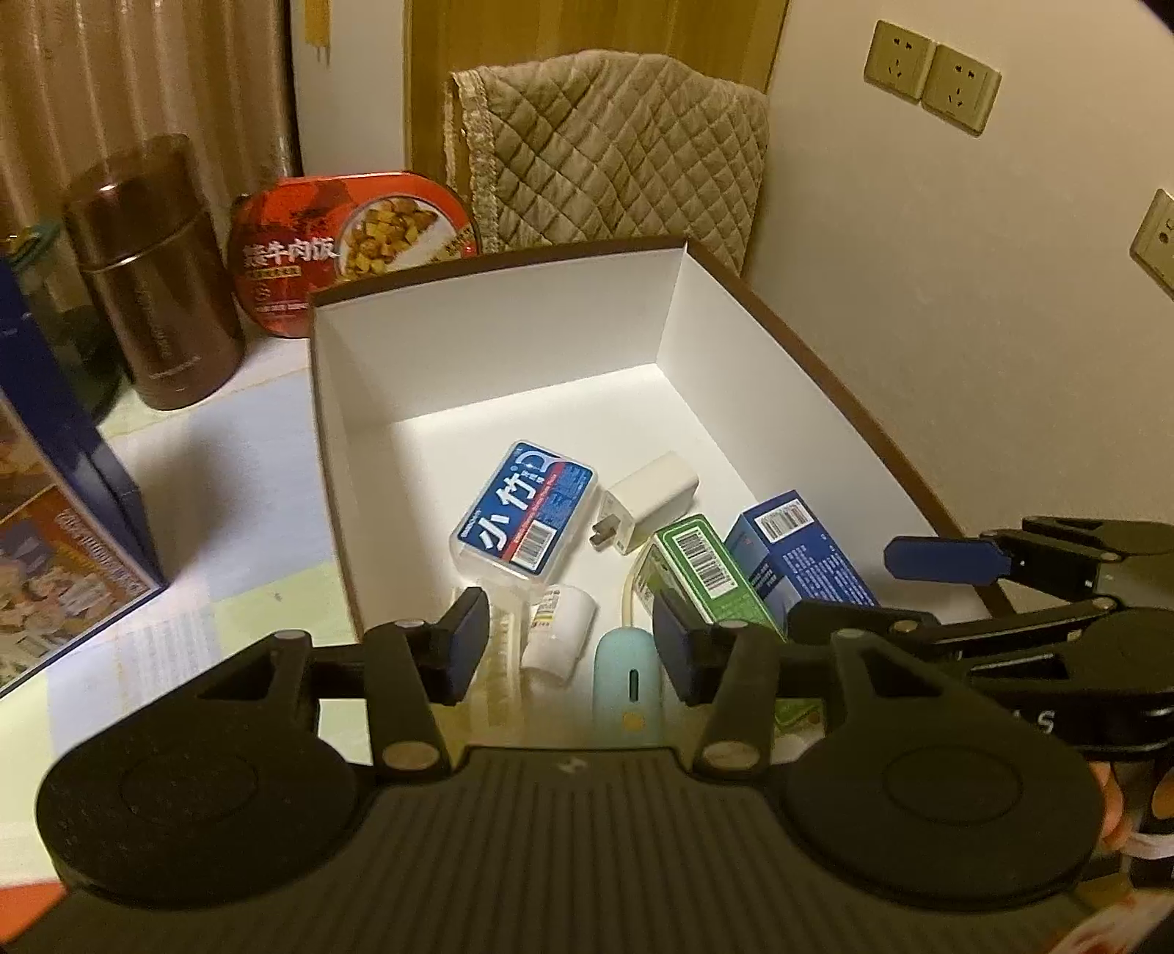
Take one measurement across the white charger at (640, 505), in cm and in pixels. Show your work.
Physical size ≈ 7.0 cm
Edges: (591, 540), (692, 469)
Apparent size = sqrt((692 - 591)^2 + (540 - 469)^2) = 123 px
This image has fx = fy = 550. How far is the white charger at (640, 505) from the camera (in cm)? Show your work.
Distance = focal length * physical size / apparent size = 550 * 7.0 / 123 = 31.3 cm
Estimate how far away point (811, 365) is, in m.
0.27
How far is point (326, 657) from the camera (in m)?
0.09
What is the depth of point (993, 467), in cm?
55.5
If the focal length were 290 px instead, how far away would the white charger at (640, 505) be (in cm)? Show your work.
Distance = focal length * physical size / apparent size = 290 * 7.0 / 123 = 16.5 cm
